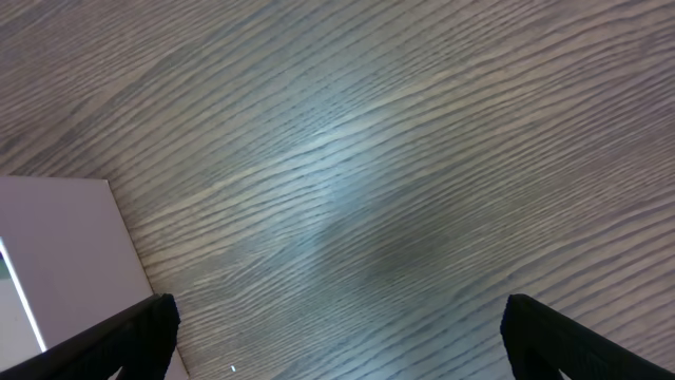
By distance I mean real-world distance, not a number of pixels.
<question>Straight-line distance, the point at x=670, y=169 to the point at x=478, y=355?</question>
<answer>That's roughly 21.1 cm.</answer>
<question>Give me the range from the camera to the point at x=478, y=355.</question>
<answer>27.7 cm, roughly.</answer>
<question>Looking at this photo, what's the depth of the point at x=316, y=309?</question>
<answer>Its depth is about 28.5 cm.</answer>
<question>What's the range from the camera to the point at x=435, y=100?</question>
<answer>Roughly 27.9 cm from the viewpoint.</answer>
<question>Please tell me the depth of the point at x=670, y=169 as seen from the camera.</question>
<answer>I'd estimate 26.8 cm.</answer>
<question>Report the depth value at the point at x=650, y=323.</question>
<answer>That's 26.9 cm.</answer>
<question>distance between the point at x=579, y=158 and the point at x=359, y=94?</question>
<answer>roughly 18.5 cm</answer>
